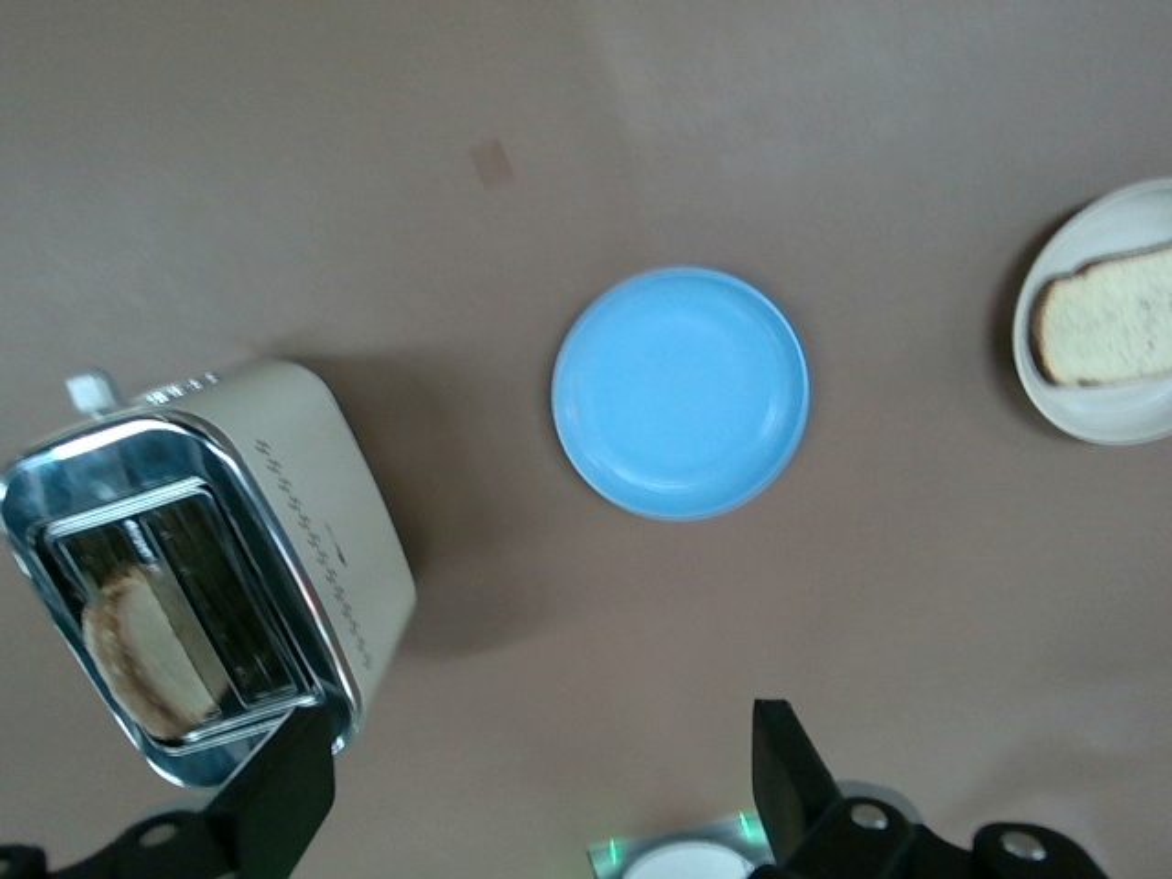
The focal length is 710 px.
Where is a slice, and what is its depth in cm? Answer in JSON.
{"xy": [1101, 321], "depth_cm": 54.6}
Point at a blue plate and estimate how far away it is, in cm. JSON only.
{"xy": [682, 383], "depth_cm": 56.5}
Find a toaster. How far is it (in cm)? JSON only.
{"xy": [229, 489], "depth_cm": 40.1}
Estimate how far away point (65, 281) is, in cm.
54.0
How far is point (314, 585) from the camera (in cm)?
43.4
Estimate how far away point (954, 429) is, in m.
0.588
